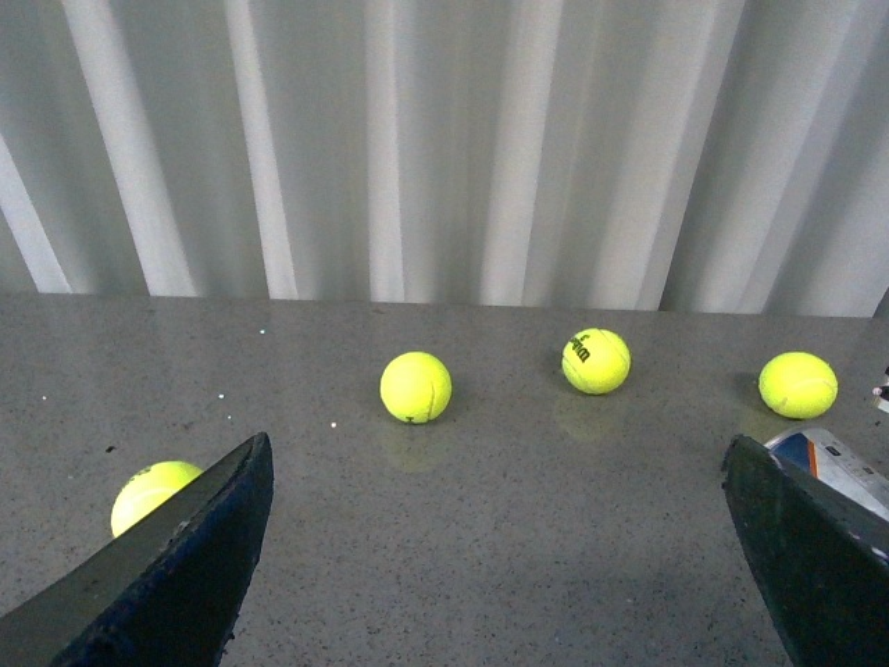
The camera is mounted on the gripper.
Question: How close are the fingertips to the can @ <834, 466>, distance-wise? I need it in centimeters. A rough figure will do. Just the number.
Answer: 42

